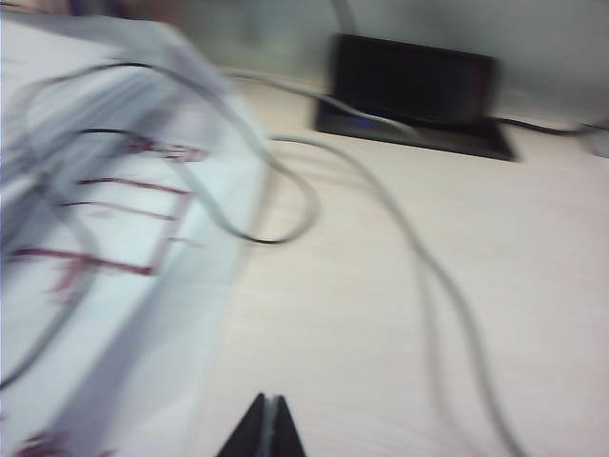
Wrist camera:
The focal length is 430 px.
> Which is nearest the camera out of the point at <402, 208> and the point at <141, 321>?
the point at <141, 321>
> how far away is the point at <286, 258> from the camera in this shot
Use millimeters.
365 mm
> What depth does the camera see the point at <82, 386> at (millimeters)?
246 mm
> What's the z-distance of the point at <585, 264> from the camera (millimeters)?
401 mm
